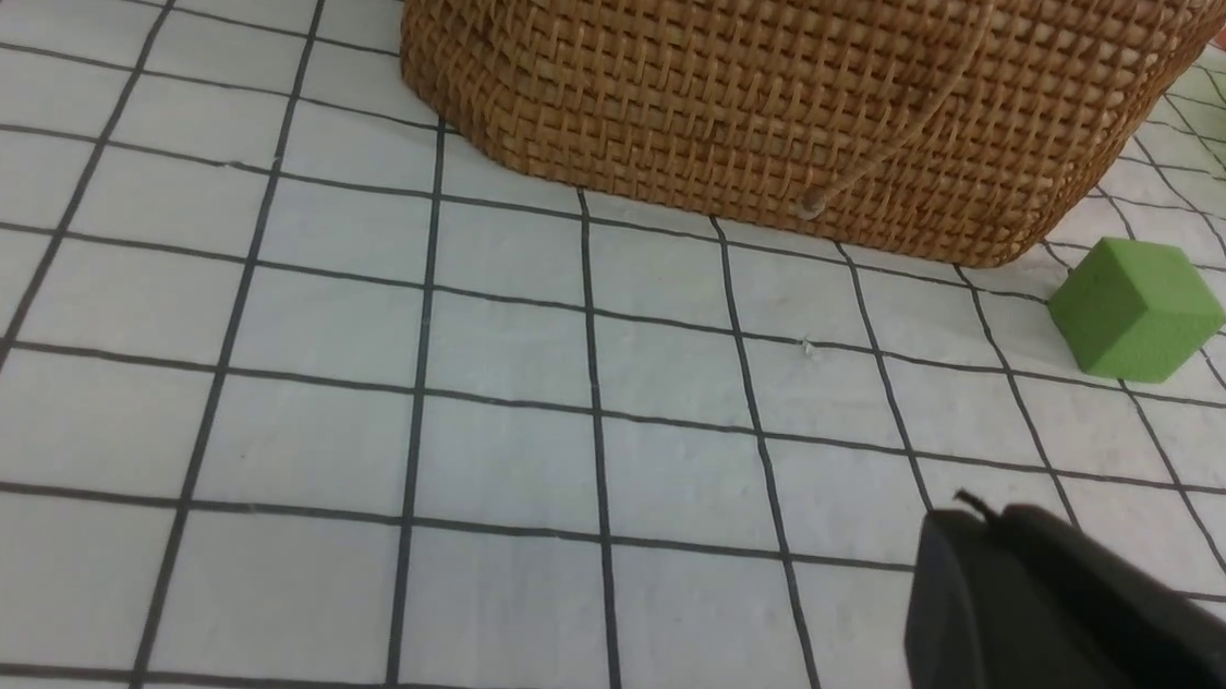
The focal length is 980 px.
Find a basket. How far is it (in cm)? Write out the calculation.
Pixel: (802, 81)
Edge pixels: (420, 97), (1157, 97)
Size in the image = 1157 - 420 = 737 px
Real size ~ 24.1 cm
Distance = focal length * real size / size in the image = 980 * 24.1 / 737 = 32.0 cm
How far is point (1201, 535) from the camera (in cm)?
29.2
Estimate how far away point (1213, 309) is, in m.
0.319
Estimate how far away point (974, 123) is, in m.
0.309
